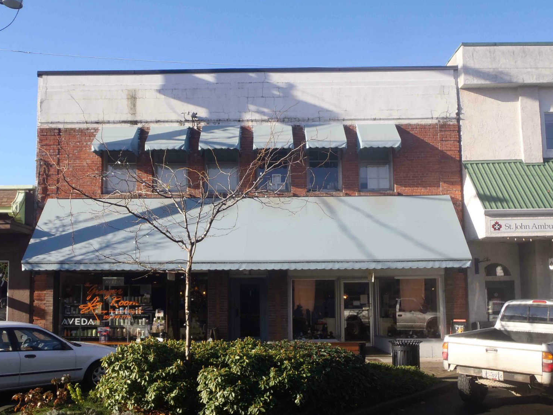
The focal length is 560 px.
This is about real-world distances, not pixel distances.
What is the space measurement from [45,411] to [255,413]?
3153mm

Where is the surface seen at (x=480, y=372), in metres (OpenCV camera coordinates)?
(3.20, 2.58, 8.89)

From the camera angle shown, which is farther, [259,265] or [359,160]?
[359,160]

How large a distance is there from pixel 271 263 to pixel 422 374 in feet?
14.1

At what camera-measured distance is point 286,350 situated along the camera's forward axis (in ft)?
29.0

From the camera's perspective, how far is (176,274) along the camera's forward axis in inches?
613

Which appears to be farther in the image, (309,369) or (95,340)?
(95,340)

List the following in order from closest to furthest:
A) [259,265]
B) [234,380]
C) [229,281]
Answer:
[234,380] → [259,265] → [229,281]

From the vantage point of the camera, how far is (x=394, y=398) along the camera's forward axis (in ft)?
31.1

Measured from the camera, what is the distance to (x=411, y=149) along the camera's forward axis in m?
15.9

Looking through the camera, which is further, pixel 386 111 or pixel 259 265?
pixel 386 111

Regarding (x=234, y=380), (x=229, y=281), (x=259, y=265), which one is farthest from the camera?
(x=229, y=281)

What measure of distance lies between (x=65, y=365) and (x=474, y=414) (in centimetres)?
718

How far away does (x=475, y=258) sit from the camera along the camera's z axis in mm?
15463

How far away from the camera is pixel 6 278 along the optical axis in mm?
15319

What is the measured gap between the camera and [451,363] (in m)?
9.27

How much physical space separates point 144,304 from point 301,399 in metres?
8.85

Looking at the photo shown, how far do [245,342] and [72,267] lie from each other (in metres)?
6.00

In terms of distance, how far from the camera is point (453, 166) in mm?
15797

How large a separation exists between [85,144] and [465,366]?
38.5 ft

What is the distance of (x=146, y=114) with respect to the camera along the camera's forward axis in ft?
52.5

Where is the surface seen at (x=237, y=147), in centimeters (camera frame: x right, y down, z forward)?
(-105, -162, 1512)

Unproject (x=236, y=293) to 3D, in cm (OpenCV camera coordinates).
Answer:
(-115, 247, 1611)
